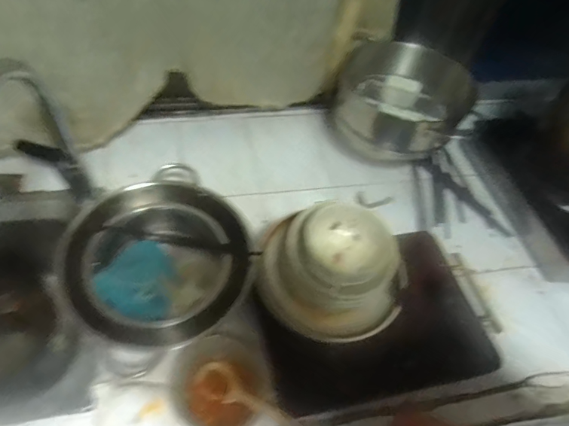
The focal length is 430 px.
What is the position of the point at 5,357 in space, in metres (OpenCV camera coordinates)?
(-0.500, 0.258, 0.723)

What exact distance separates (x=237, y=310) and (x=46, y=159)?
42.8 centimetres

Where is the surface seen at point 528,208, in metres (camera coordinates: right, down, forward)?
(0.460, -0.009, 0.848)

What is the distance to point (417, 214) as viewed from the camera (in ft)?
2.81

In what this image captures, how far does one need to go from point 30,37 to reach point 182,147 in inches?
13.02

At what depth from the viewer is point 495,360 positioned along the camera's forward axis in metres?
0.68

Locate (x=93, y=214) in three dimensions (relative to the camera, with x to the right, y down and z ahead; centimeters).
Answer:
(-29.6, 0.3, 63.5)

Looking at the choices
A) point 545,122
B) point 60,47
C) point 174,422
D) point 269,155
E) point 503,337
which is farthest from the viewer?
point 545,122

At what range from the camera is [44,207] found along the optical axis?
73.3 centimetres

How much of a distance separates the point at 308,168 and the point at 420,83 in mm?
309

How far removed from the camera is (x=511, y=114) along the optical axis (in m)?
1.09

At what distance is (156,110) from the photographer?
85.3 cm

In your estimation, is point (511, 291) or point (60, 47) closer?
point (60, 47)

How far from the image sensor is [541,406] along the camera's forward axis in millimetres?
664

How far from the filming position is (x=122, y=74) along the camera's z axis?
0.73m

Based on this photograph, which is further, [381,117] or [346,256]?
[381,117]

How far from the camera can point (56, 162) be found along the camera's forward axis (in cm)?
71.6

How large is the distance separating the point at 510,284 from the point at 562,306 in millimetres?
89

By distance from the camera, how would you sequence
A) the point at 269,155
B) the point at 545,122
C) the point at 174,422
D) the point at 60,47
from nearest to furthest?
the point at 174,422
the point at 60,47
the point at 269,155
the point at 545,122

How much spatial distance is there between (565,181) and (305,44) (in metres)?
0.54

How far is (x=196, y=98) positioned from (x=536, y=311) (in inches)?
28.86

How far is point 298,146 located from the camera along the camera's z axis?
2.920 feet

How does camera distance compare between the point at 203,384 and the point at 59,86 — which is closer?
the point at 203,384
